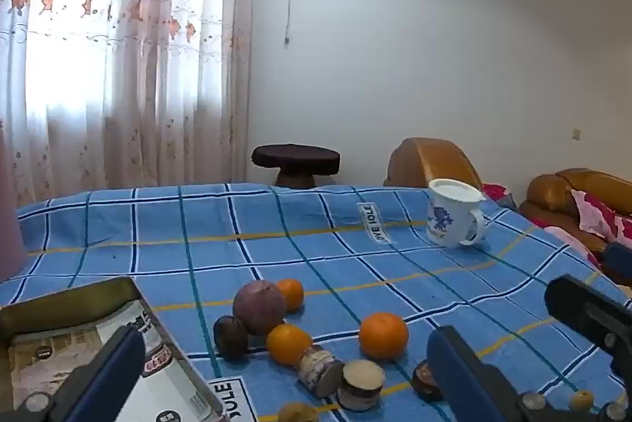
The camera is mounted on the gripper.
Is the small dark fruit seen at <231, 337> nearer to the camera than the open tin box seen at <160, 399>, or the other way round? open tin box
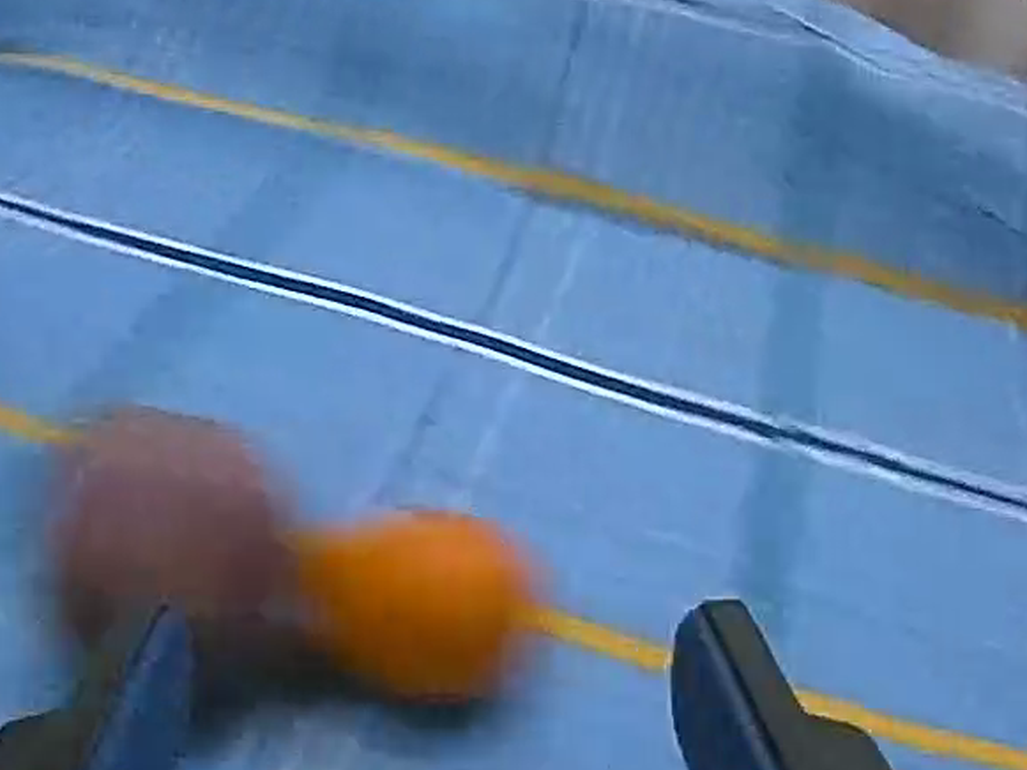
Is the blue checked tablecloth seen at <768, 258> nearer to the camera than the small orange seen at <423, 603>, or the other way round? small orange
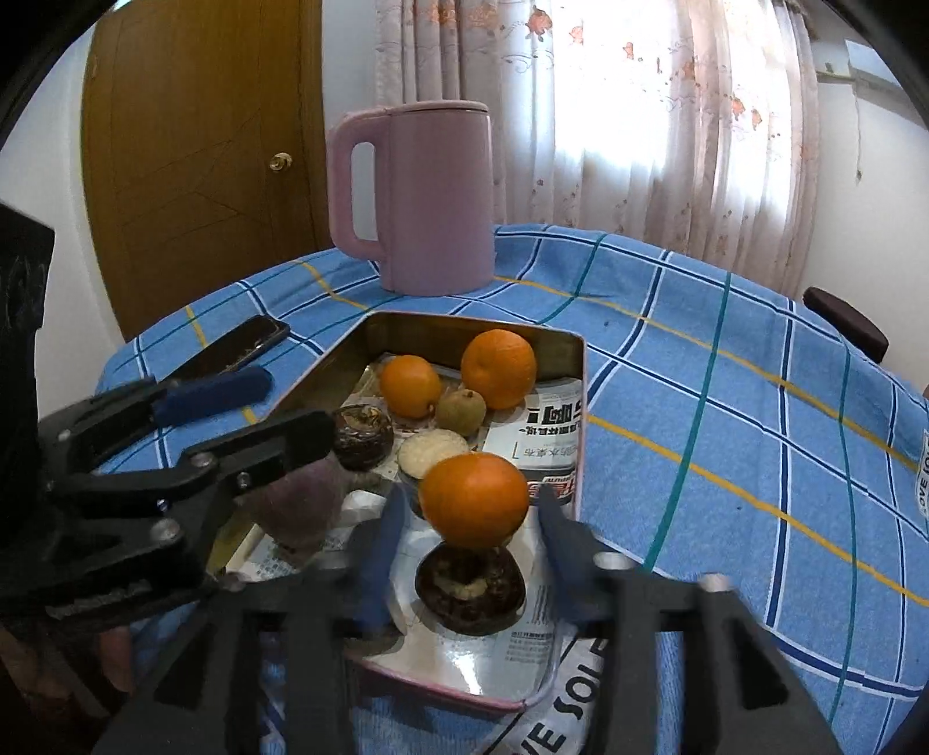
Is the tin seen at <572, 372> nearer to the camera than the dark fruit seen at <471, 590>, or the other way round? dark fruit
